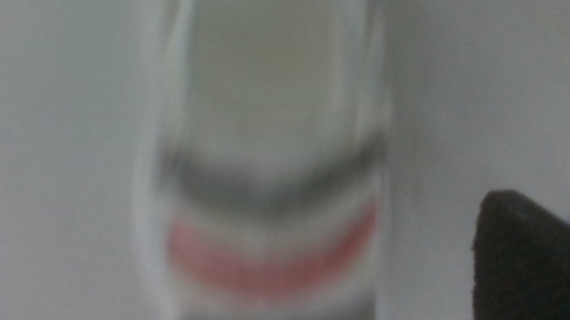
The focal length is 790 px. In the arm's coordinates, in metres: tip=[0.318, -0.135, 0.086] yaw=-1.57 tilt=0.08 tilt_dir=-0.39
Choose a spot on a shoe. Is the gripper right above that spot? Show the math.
Shoe: at (261, 70)
Where the gripper would land: (223, 106)
Offset right in the picture ≈ 0.009 m
Offset up in the picture ≈ 0.007 m
Picture right, in the arm's axes = (cos(yaw), sin(yaw)) = (cos(-1.57), sin(-1.57)) = (0.001, -1.000)
Picture up, in the arm's axes = (-sin(yaw), cos(yaw)) = (1.000, 0.001)
Move = offset right · picture right + offset up · picture up = 0.009 · (0.001, -1.000) + 0.007 · (1.000, 0.001) = (0.007, -0.009) m
New position = tip + move = (0.318, -0.135) + (0.007, -0.009) = (0.325, -0.144) m
Length of the move = √(0.007² + (-0.009)²) = 0.011 m
Lined up (within 0.02 m)? 0.011 < 0.02, so yes
